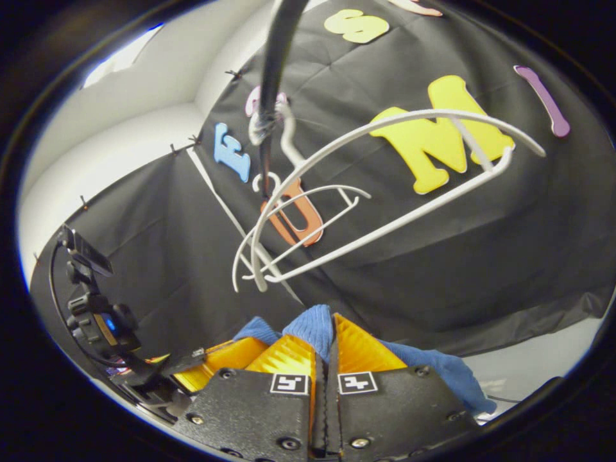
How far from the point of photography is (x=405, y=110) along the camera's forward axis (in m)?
0.419

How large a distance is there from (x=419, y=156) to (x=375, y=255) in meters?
0.411

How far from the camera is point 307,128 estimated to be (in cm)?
62.3

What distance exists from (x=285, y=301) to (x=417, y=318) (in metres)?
0.670

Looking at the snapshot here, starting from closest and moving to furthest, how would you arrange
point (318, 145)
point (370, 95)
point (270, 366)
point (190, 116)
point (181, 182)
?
point (270, 366) < point (370, 95) < point (318, 145) < point (181, 182) < point (190, 116)

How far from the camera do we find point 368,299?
83.0cm

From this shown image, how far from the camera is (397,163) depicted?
1.683 ft

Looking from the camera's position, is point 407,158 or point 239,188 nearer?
point 407,158

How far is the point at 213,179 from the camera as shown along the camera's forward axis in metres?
1.087

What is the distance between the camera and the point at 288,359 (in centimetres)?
8.4

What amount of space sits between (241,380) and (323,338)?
5.8 cm

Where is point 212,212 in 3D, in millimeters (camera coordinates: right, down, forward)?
(-508, -112, 1013)

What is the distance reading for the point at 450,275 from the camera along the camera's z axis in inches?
22.21

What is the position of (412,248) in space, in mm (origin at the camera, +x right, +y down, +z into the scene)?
(341, 64, 608)

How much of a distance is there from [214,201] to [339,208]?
27.55 inches

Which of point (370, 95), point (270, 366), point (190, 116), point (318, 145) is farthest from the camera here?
point (190, 116)

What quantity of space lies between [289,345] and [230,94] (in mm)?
1092

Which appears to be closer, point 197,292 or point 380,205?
point 380,205

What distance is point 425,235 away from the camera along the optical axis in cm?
56.3

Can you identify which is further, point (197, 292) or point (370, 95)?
point (197, 292)

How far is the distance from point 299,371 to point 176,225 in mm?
1184

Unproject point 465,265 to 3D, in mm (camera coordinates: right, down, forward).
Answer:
(509, 125, 519)

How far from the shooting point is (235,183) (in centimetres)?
97.9
